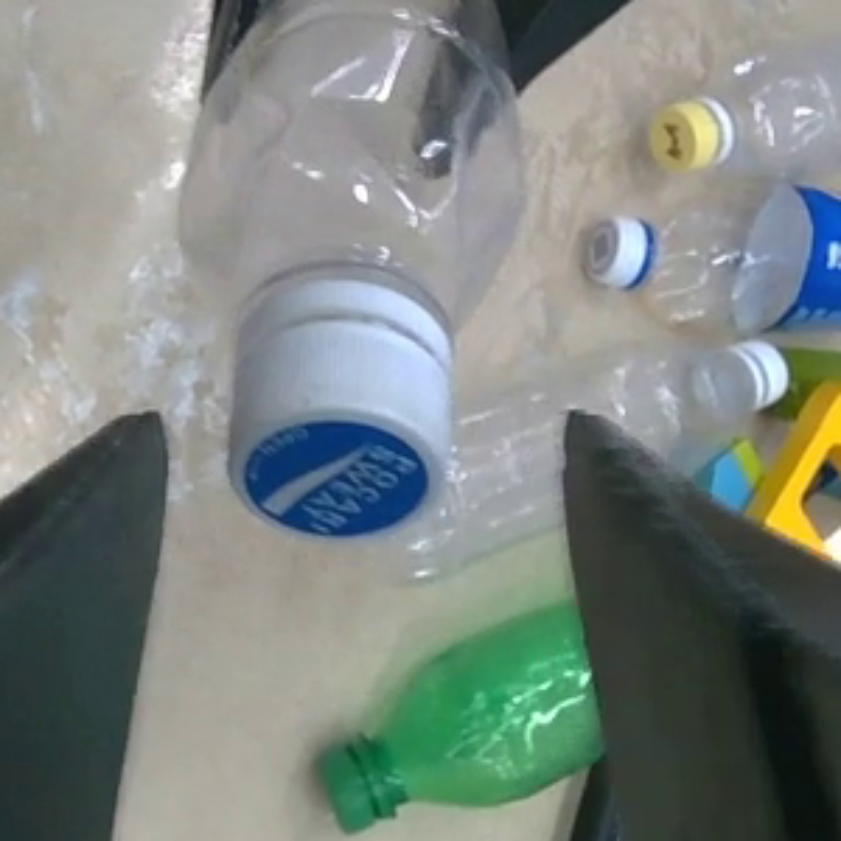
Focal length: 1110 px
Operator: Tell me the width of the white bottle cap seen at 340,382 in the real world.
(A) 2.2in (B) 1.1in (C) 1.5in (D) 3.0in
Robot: B
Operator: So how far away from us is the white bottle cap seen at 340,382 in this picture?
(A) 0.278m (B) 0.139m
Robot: B
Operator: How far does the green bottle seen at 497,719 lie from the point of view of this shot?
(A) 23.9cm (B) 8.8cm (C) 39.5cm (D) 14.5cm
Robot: C
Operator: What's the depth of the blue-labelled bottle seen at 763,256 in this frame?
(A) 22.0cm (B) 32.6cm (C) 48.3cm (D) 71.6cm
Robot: C
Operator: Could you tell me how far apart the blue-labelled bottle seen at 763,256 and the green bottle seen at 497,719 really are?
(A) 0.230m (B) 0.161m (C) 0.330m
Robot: A
